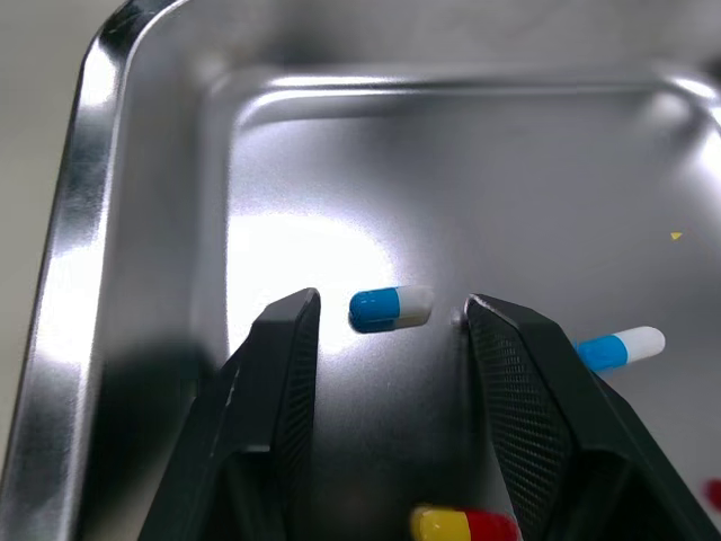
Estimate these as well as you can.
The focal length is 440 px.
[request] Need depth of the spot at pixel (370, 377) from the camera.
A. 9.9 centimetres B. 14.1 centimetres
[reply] A
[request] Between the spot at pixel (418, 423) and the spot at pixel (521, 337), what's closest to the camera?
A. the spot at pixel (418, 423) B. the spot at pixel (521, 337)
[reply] B
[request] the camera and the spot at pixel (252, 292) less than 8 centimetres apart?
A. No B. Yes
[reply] A
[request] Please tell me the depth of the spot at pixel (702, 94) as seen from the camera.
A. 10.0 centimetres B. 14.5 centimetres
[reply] B
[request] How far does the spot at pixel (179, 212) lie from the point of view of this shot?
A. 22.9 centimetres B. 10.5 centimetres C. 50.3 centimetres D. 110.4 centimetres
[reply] B
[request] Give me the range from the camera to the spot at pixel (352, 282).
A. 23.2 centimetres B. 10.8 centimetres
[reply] B
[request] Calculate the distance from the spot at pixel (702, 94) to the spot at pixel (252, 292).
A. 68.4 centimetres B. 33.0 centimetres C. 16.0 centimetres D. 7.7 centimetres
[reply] C
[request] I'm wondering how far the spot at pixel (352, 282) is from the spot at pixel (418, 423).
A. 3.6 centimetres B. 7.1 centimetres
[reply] A
